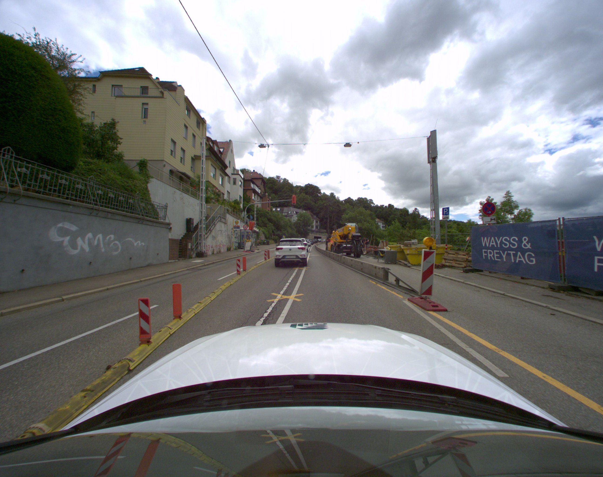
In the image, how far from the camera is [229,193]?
4906 cm

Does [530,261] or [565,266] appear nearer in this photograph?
[565,266]

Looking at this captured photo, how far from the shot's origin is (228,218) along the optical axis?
2544 cm

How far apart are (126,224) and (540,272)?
52.6 feet

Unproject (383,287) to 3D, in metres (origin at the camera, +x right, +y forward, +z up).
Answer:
(2.37, 6.87, -1.51)

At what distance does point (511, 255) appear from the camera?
779 cm

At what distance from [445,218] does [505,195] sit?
3577mm

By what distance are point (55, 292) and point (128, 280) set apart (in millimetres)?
2046

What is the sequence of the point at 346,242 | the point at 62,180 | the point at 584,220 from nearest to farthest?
the point at 584,220 → the point at 62,180 → the point at 346,242

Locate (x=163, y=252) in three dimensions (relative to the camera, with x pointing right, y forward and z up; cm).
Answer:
(-840, 1337, -91)

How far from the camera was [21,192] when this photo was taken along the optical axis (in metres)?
6.57

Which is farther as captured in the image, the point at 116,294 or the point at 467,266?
the point at 467,266

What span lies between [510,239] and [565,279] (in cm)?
193

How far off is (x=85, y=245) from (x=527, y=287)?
15.2 metres

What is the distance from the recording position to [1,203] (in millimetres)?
6239

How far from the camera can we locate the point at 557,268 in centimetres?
648

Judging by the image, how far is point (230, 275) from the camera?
9504 mm

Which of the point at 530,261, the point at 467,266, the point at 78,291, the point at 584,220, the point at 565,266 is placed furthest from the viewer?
the point at 467,266

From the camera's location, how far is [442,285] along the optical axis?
23.5ft

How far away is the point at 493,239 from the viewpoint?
8.53 m

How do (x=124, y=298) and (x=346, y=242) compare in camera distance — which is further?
(x=346, y=242)

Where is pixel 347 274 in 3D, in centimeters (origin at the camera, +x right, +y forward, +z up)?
(175, 952, -154)

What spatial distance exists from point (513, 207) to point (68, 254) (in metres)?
19.9
